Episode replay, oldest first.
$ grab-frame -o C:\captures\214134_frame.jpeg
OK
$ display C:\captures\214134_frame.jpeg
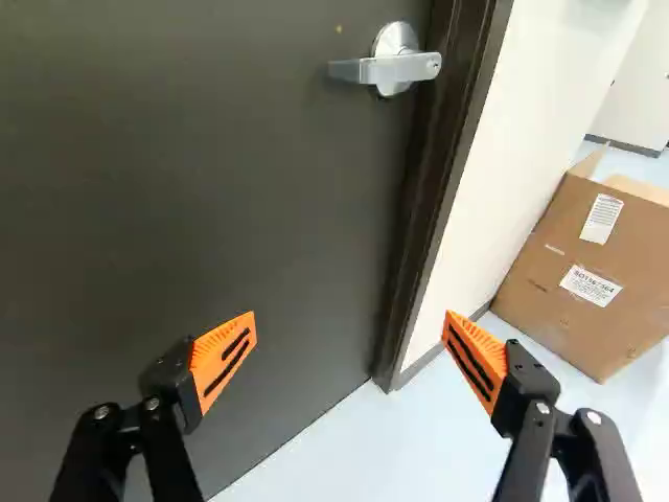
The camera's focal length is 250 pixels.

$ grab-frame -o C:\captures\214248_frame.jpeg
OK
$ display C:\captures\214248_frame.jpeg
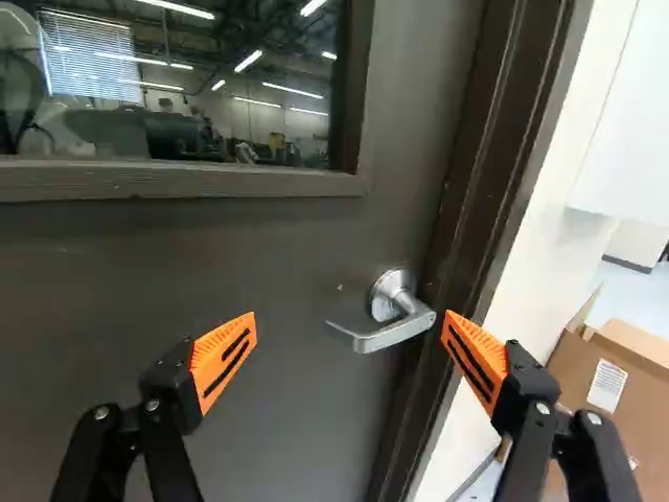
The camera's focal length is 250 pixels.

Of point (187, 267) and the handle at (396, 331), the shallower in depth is point (187, 267).
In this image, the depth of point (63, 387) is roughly 7.6 inches.
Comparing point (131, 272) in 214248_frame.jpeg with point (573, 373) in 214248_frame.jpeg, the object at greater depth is point (573, 373) in 214248_frame.jpeg.
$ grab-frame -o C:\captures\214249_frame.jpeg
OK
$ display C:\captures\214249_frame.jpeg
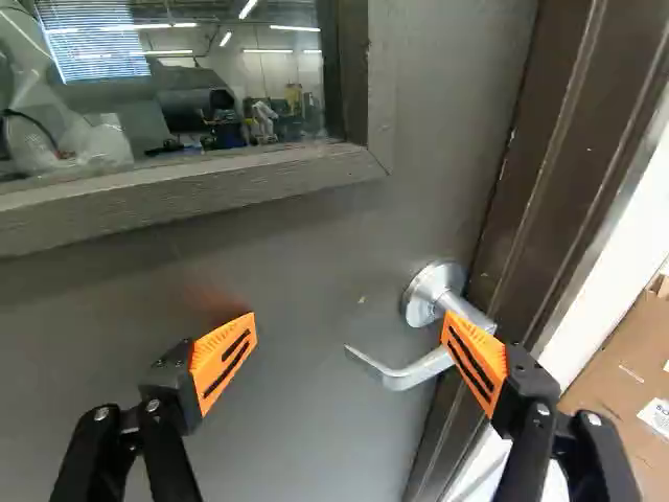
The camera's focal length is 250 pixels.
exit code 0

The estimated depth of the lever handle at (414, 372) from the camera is 8.0 inches.
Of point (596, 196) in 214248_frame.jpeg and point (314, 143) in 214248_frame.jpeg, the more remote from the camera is point (596, 196) in 214248_frame.jpeg.
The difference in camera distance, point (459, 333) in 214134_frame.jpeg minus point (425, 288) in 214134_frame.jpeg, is -18.7 inches.
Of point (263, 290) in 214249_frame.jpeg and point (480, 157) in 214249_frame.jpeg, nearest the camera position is point (263, 290) in 214249_frame.jpeg.
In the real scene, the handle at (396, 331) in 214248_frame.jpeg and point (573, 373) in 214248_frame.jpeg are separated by 36.3 inches, point to point.
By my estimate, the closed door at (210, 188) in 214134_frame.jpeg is 12.1 inches from the camera.
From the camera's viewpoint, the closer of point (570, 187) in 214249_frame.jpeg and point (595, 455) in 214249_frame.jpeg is point (595, 455) in 214249_frame.jpeg.
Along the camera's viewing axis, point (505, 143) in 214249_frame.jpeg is 9.3 inches out.
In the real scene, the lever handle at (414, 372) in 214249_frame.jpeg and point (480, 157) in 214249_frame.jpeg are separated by 7.9 inches, point to point.
